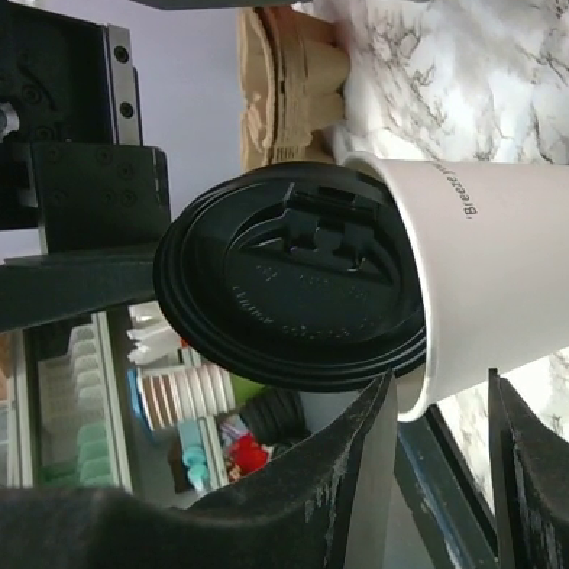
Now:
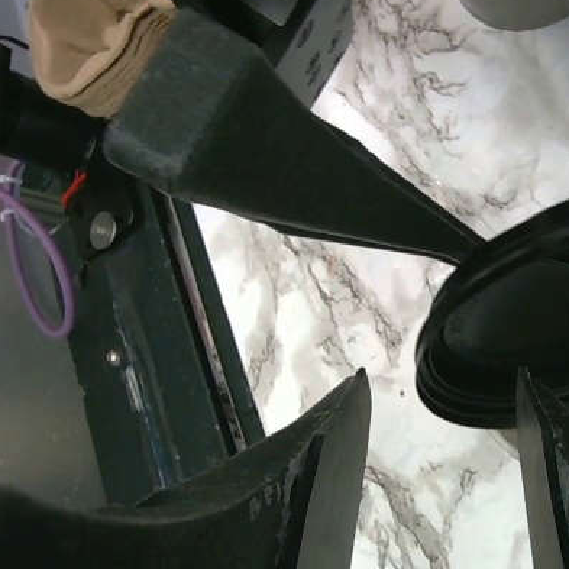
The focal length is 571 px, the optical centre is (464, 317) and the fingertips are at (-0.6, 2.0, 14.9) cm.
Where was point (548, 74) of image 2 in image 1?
[469, 10]
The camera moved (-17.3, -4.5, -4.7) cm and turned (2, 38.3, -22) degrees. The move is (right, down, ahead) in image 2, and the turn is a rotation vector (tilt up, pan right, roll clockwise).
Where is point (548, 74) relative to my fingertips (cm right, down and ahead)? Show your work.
Same point in image 1: (469, 10)
Lens distortion: small
With the camera's turn undone = (469, 10) rotated by (-2, -38.3, 22) degrees = (187, -66)
Disparity in x = 187 − 548 = -361 px
Pixels from centre = 187 − 464 = -277 px
Depth = (focal length × move right − pixels from centre × move ahead) / disparity = (571 × (-17.3) − (-277) × (-4.7)) / (-361) = (-9878.3 − 1301.9) / (-361) = -11180.2 / (-361) = 31.0 cm
Right of the camera = (x − centre x) × depth / focal length = (548 − 464) × 31.0 / 571 = 4.6 cm
Down from the camera = (y − centre y) × depth / focal length = (74 − 317) × 31.0 / 571 = -13.2 cm
Offset = (right, down, depth) − fingertips = (4.6, -13.2, 31.0) − (-0.6, 2.0, 14.9) = (5.2, -15.2, 16.1) cm
If I closed now, would that point be between the fingertips? no
